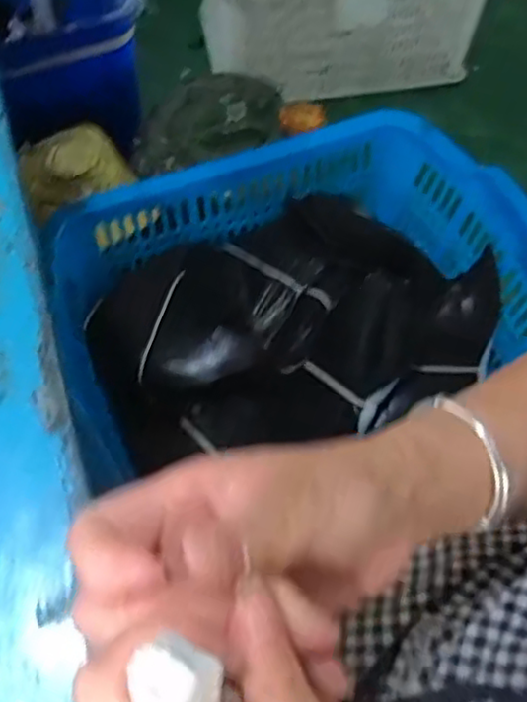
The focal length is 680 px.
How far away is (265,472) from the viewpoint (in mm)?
242

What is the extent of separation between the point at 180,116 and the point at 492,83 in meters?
1.06

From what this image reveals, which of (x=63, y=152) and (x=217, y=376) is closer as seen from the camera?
(x=217, y=376)

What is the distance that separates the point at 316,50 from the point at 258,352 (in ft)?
3.40

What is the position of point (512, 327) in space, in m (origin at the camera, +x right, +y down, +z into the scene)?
(0.287, -0.031, 0.787)

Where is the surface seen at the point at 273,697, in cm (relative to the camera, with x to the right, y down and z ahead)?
(0.3, 8.7, 18.8)

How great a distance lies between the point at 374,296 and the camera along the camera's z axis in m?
0.75

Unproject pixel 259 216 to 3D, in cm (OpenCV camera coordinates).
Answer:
(-0.6, -18.1, 87.8)

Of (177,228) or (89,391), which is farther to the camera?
(177,228)

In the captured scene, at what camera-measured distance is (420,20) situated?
1498mm

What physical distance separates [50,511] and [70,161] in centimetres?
77.1

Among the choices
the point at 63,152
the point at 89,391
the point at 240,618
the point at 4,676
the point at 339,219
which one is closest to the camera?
the point at 240,618

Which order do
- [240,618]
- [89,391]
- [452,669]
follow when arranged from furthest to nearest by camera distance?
[89,391] > [452,669] > [240,618]

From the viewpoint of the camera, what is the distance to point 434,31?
1.55 metres

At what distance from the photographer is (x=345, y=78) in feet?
5.25

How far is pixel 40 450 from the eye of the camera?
375mm

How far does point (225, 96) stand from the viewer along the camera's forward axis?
1052 mm

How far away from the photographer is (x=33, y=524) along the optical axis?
0.36 meters

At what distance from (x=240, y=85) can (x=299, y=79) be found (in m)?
0.56

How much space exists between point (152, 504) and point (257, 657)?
0.220 feet

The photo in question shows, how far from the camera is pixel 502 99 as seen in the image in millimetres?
1760

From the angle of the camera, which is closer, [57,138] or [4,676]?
[4,676]

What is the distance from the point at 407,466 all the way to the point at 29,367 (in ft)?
0.77
